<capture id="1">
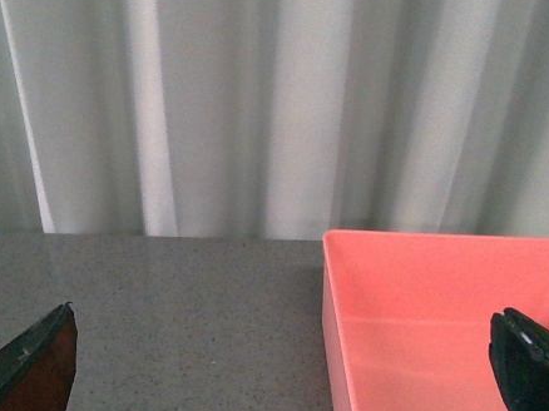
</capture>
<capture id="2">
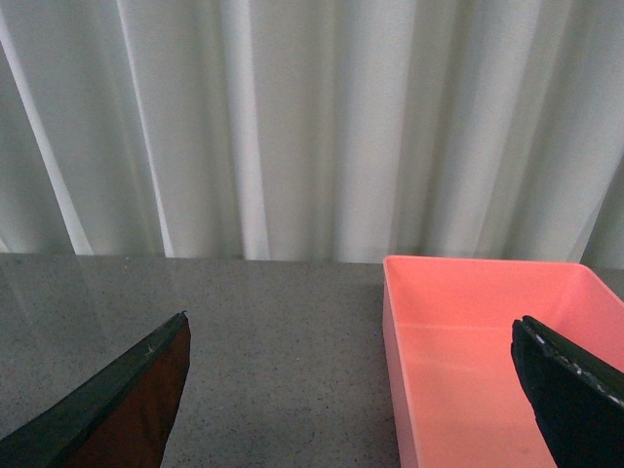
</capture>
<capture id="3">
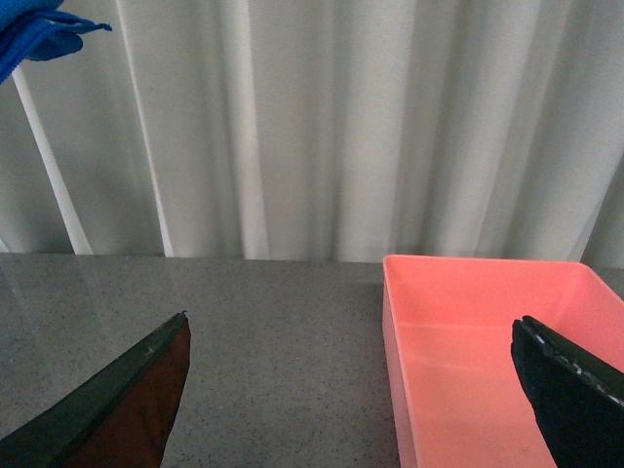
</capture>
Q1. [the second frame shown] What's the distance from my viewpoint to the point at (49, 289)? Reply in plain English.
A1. Maybe 0.590 metres.

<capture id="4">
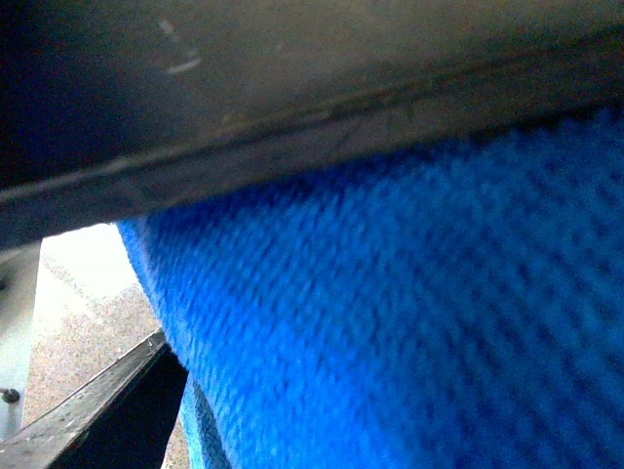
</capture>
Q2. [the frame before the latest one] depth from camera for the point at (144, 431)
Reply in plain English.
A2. I'd estimate 0.078 metres.

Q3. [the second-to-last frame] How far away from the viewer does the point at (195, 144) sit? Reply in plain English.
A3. Somewhere near 0.590 metres.

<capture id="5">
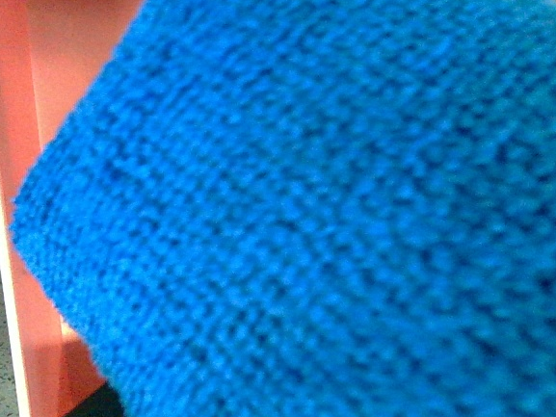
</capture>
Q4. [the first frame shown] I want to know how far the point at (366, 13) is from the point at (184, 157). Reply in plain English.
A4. It's about 0.262 metres.

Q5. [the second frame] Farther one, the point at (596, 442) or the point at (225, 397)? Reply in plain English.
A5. The point at (225, 397) is the farther one.

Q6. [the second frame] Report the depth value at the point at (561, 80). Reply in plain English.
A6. 0.545 metres from the camera.

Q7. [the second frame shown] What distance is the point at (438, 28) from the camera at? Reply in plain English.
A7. Close to 0.509 metres.

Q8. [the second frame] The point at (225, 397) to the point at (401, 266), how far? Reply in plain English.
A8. ~0.253 metres

